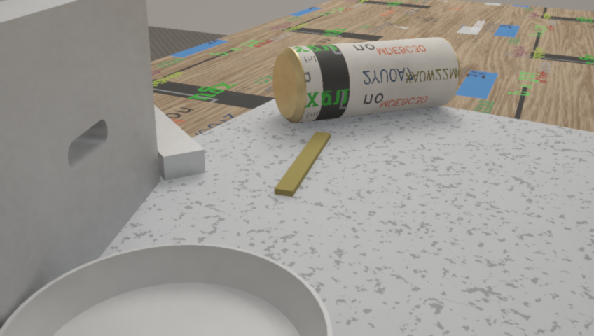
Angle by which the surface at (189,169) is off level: 90°
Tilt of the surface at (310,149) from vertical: 90°
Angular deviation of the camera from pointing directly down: 66°
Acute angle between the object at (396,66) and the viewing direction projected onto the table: 66°
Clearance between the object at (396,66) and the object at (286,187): 0.5 in
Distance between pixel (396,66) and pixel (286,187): 5.9 in
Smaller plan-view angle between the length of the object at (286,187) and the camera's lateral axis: 74°
